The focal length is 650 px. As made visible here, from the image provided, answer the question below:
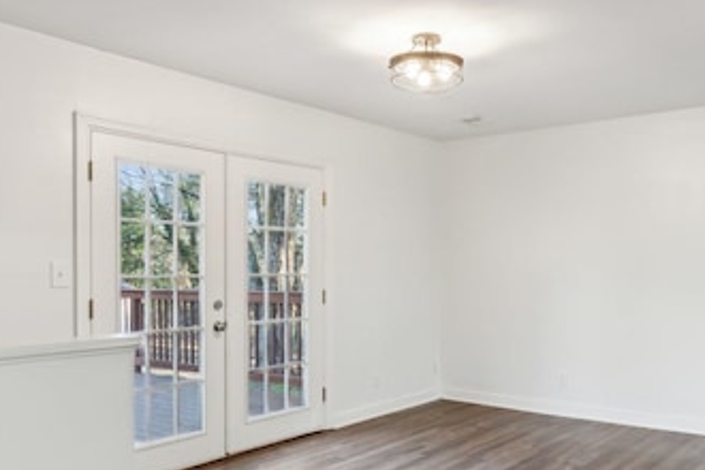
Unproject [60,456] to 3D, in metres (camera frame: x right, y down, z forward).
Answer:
(-1.02, 0.79, 2.38)

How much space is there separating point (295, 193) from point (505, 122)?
194cm

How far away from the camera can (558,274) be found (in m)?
5.71

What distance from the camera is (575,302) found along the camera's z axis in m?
5.58

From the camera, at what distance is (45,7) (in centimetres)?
348

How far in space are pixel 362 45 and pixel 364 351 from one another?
282cm

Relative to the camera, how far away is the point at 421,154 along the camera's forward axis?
252 inches

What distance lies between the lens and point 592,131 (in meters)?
5.54

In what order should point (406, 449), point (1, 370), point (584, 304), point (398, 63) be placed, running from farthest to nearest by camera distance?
point (584, 304), point (406, 449), point (398, 63), point (1, 370)

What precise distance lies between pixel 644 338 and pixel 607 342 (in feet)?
1.04

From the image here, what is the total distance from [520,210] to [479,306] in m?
1.02

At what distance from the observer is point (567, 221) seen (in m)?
5.68

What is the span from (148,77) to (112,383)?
2.40m

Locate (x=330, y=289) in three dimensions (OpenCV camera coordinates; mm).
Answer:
(-163, 461, 5411)

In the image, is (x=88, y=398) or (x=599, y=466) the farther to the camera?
(x=599, y=466)

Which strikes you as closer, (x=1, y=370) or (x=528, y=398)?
(x=1, y=370)

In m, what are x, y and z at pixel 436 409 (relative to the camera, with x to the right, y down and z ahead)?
(0.81, 1.66, 6.01)

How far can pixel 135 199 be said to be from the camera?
427cm

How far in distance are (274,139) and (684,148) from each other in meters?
3.23

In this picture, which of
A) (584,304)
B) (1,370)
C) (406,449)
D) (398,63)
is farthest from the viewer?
(584,304)

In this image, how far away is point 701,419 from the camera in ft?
15.7

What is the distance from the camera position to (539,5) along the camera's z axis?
3.14 meters
